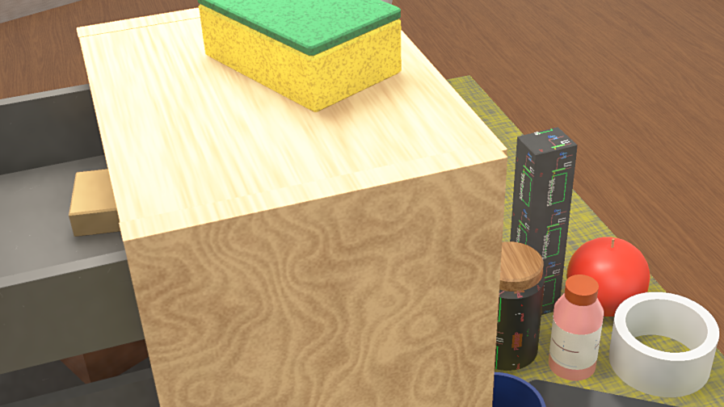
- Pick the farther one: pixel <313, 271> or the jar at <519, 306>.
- the jar at <519, 306>
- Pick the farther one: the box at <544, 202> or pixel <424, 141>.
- the box at <544, 202>
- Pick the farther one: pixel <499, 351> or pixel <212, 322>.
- pixel <499, 351>
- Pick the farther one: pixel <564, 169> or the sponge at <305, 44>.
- pixel <564, 169>
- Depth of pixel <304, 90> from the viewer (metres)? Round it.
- 0.52 metres
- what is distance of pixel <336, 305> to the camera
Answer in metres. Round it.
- 0.50 metres
